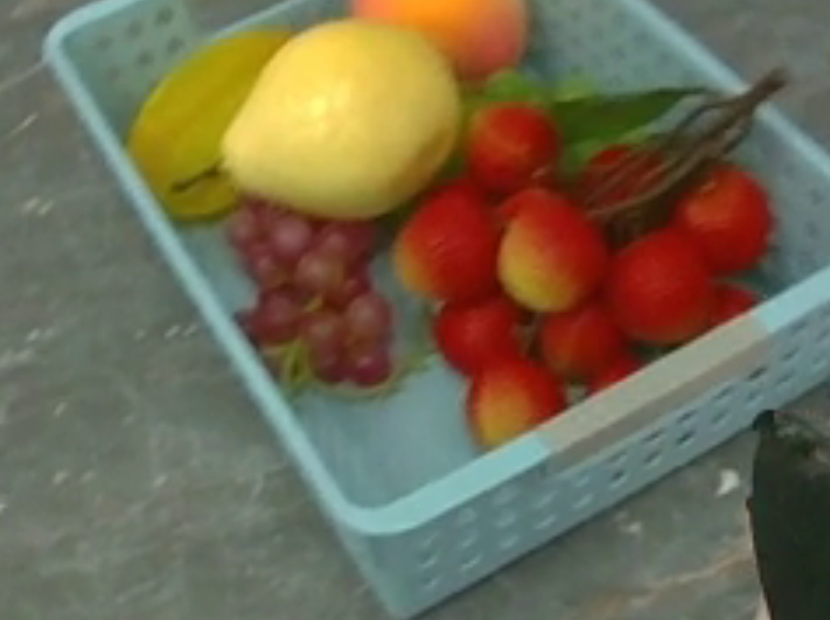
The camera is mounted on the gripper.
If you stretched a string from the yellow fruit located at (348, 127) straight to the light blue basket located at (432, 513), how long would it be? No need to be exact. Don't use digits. one hundred sixty-one millimetres
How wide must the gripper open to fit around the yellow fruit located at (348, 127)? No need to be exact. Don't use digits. seventy-seven millimetres
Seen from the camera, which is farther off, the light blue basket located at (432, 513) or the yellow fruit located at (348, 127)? the yellow fruit
